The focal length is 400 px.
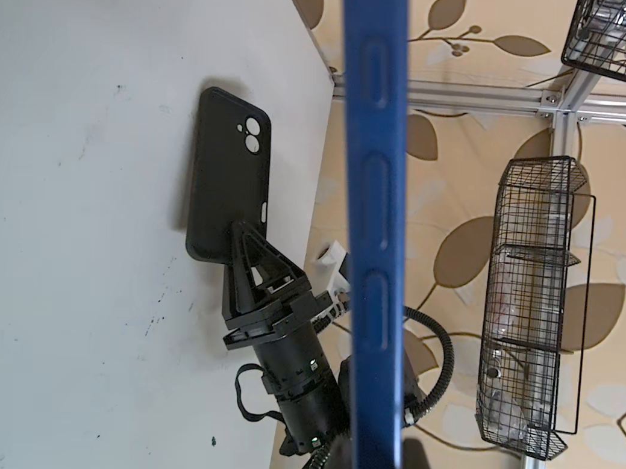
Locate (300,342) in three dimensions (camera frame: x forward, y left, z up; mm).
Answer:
(358, 8, -89)

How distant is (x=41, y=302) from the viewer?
274mm

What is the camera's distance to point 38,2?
25.0 cm

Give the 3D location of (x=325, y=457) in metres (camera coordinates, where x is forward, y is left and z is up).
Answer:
(0.343, -0.013, -0.176)

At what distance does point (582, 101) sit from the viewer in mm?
584

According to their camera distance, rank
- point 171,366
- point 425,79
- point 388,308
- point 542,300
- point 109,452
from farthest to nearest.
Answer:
point 425,79, point 542,300, point 171,366, point 109,452, point 388,308

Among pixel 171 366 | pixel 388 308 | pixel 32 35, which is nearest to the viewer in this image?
pixel 388 308

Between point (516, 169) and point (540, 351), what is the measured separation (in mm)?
278

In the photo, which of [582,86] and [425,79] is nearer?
[582,86]

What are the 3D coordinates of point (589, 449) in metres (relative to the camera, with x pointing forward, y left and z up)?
(0.562, -0.429, -0.313)

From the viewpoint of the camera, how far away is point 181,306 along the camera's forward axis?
397 mm

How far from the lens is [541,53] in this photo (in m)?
0.55

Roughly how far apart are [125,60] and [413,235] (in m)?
0.52

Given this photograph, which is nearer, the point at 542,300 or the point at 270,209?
the point at 270,209

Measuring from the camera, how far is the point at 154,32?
1.077 feet

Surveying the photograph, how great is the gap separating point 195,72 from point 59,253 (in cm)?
18.2

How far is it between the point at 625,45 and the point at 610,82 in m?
0.40

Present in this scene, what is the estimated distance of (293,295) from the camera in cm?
36.4

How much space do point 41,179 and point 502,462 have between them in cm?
68.5

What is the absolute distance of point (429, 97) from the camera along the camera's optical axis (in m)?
0.71

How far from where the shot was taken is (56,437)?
0.970 feet

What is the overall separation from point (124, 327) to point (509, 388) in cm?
53.6
